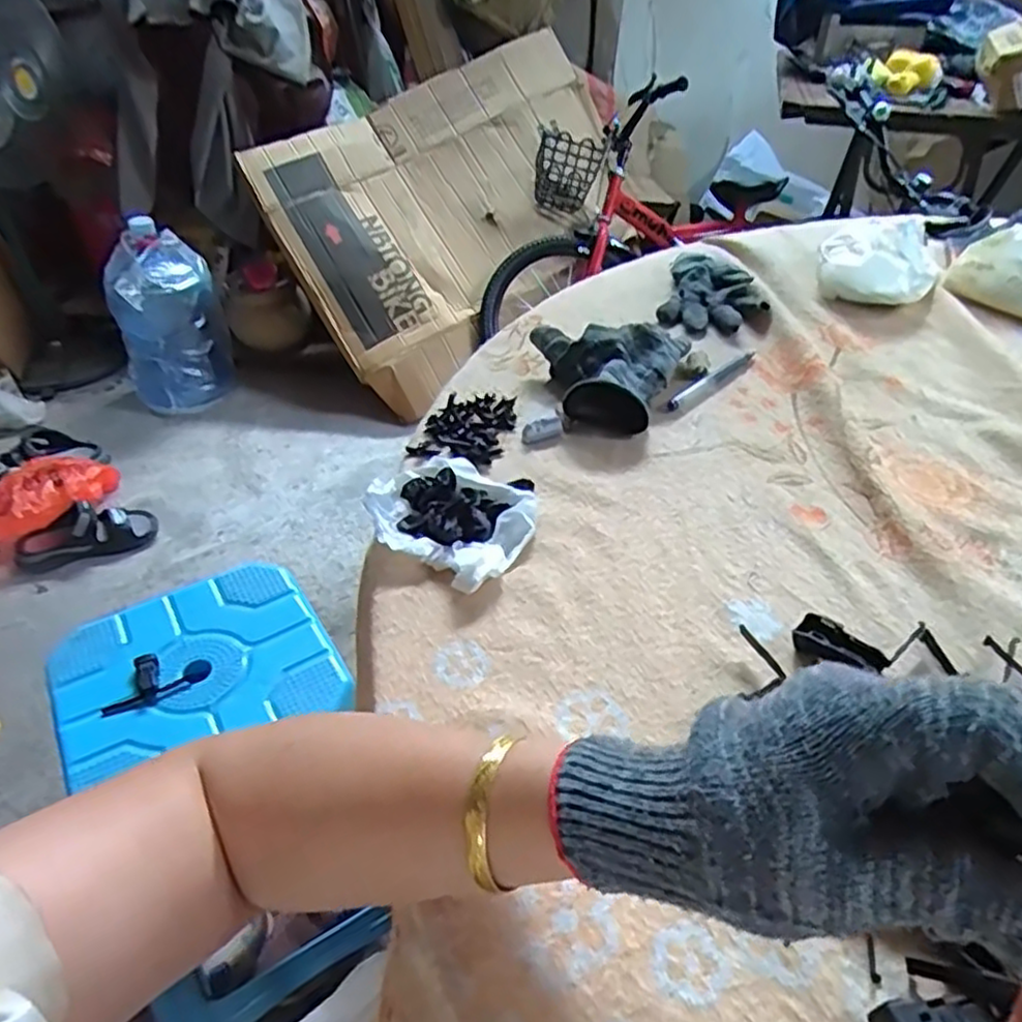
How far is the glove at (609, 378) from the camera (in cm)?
57.2
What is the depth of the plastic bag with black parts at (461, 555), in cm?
46.4
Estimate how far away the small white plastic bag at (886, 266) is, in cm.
72.0
